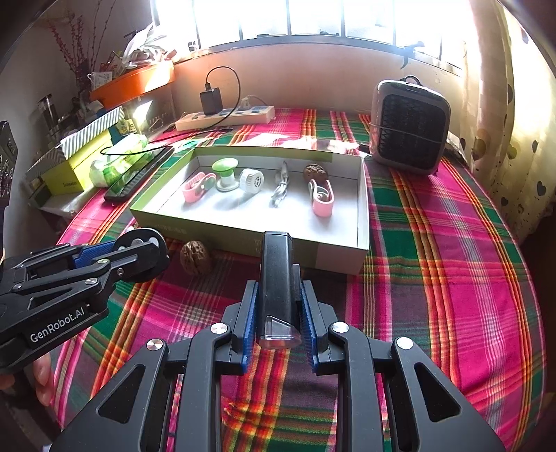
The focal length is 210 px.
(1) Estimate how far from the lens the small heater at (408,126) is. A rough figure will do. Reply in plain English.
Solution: The depth of the small heater at (408,126) is 0.22 m.
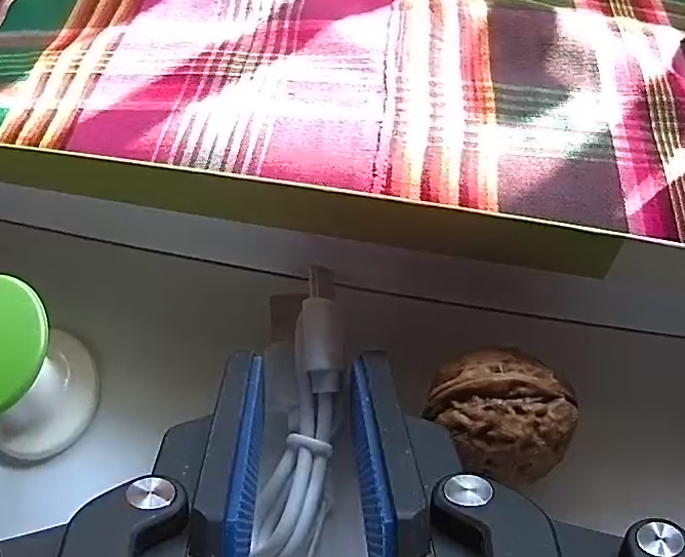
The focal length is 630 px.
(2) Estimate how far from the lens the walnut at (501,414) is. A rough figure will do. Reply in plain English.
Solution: The depth of the walnut at (501,414) is 0.11 m.
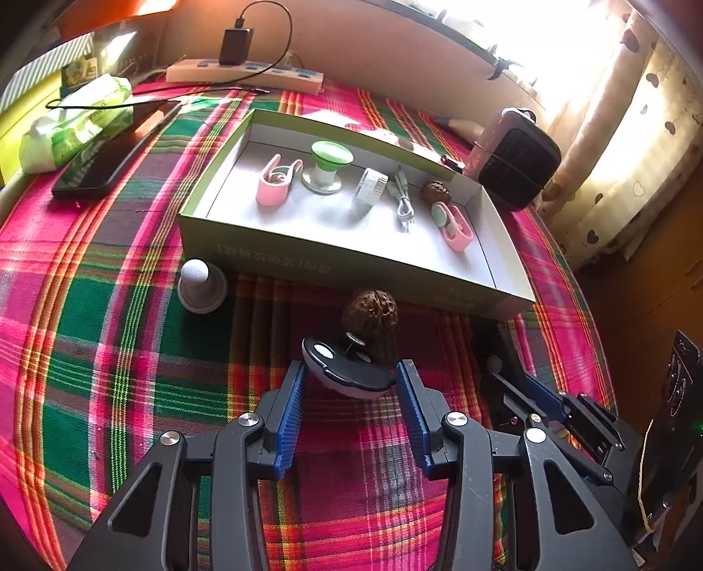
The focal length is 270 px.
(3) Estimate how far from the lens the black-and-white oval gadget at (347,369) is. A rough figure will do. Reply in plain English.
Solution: The depth of the black-and-white oval gadget at (347,369) is 0.11 m.
